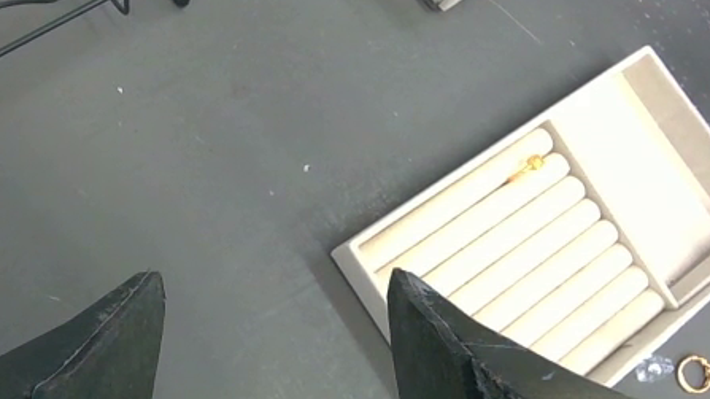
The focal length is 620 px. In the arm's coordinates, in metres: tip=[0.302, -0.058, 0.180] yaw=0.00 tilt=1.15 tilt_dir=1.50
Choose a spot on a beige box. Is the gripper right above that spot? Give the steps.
Beige box: pixel (690, 216)
Spot straight below the gripper: (223, 337)
Error right in the picture ≈ 0.279 m
Error up in the picture ≈ 0.073 m
Picture right, in the arm's axes = (cos(yaw), sin(yaw)) = (cos(0.00), sin(0.00)) = (1.000, 0.000)
Picture up, in the arm's axes = (-sin(yaw), cos(yaw)) = (0.000, 1.000)
Move = error right × picture right + error up × picture up = 0.279 × (1.000, 0.000) + 0.073 × (0.000, 1.000) = (0.279, 0.073) m
New position = tip + move = (0.302, -0.058) + (0.279, 0.073) = (0.581, 0.015) m
Distance to move = √(0.279² + 0.073²) = 0.288 m
Lined up (within 0.02 m)? 0.288 ≥ 0.02, so no
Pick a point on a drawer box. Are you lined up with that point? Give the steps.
Drawer box: pixel (632, 145)
Spot straight below the gripper: (223, 337)
Error right in the picture ≈ 0.246 m
Error up in the picture ≈ 0.116 m
Picture right, in the arm's axes = (cos(yaw), sin(yaw)) = (cos(0.00), sin(0.00)) = (1.000, 0.000)
Picture up, in the arm's axes = (-sin(yaw), cos(yaw)) = (0.000, 1.000)
Move = error right × picture right + error up × picture up = 0.246 × (1.000, 0.000) + 0.116 × (0.000, 1.000) = (0.246, 0.116) m
New position = tip + move = (0.302, -0.058) + (0.246, 0.116) = (0.548, 0.058) m
Distance to move = √(0.246² + 0.116²) = 0.272 m
Lined up (within 0.02 m)? 0.272 ≥ 0.02, so no
